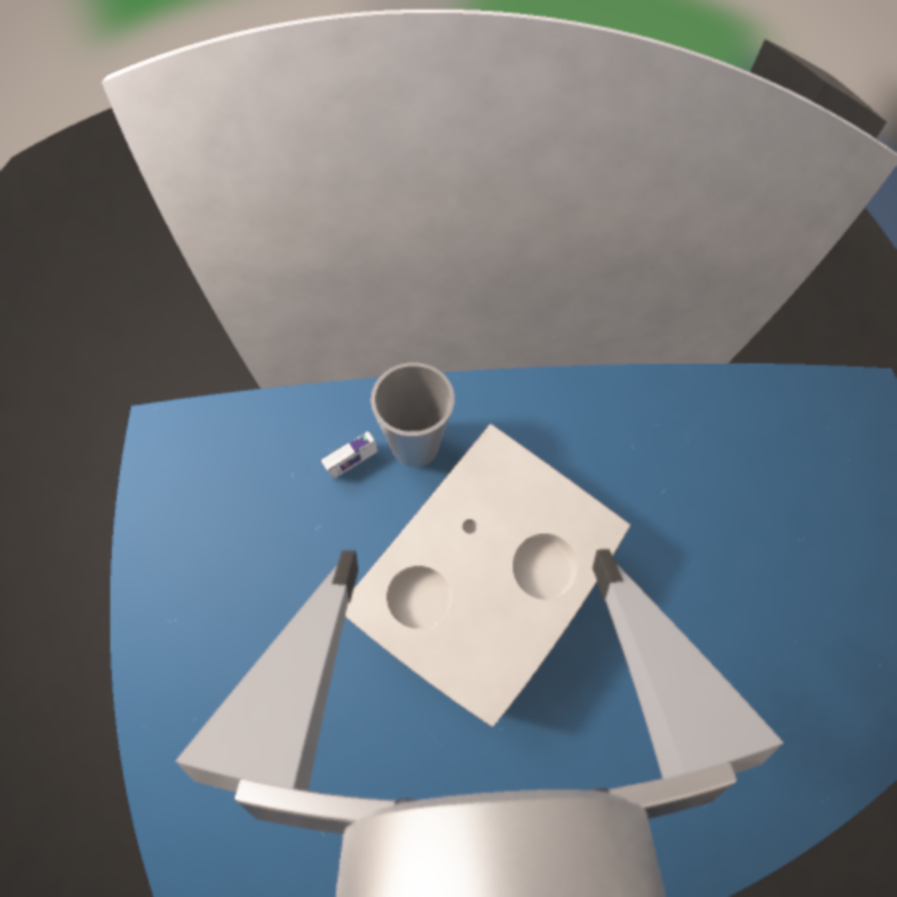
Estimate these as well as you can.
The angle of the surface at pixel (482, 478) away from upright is 90 degrees.
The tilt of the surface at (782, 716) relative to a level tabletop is 0 degrees.
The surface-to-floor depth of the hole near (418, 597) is 15 mm.
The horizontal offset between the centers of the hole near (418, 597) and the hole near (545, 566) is 98 mm.
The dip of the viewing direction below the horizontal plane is 68 degrees.
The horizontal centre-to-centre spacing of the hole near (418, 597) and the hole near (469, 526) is 66 mm.
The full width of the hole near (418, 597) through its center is 47 mm.
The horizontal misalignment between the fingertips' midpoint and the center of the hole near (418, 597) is 24 mm.
